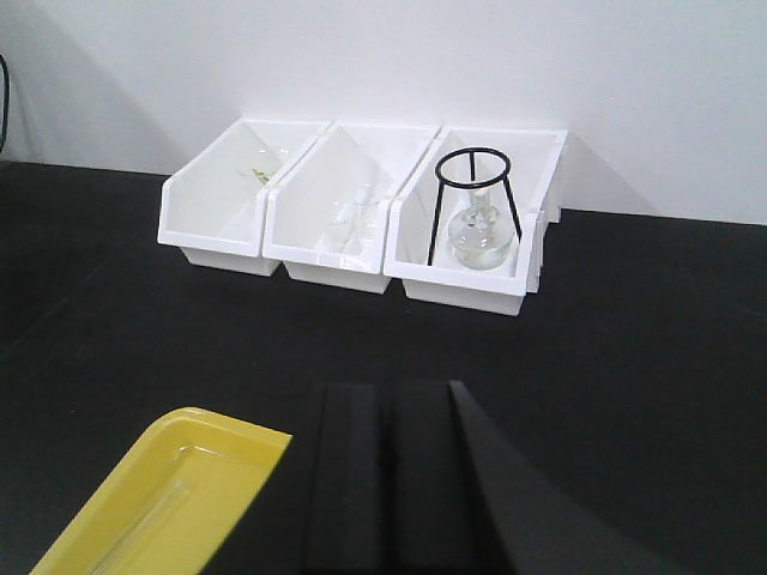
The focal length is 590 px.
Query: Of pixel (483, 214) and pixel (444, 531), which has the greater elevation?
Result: Pixel (444, 531) is higher.
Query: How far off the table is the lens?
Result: The camera is at 46.4 centimeters.
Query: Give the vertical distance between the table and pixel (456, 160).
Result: It's 12.3 centimeters up.
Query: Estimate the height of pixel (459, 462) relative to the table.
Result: It's 38.4 centimeters up.
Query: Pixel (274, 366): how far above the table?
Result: Its height is 0.0 centimeters.
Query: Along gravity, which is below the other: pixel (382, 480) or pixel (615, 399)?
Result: Pixel (615, 399) is lower.
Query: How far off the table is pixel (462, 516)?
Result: It's 38.7 centimeters up.
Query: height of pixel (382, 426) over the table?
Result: It's 38.3 centimeters up.
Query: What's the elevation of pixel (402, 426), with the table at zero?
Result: It's 38.2 centimeters up.
